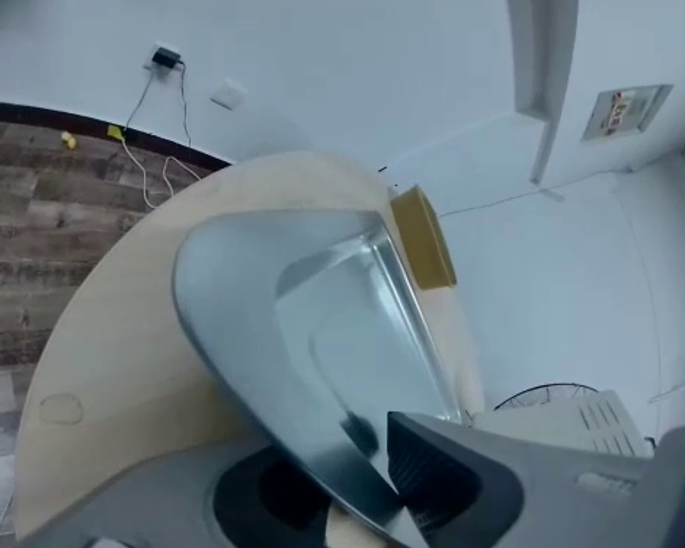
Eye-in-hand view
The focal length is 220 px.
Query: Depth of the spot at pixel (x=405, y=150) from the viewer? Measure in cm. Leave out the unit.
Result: 107
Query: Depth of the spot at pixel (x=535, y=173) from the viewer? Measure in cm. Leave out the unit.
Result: 112
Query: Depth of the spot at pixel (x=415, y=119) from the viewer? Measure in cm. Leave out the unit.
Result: 89
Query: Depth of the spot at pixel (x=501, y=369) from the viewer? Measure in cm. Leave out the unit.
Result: 124
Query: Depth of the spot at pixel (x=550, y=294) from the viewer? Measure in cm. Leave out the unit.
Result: 112
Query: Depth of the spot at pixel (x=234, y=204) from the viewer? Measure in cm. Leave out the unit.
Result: 11
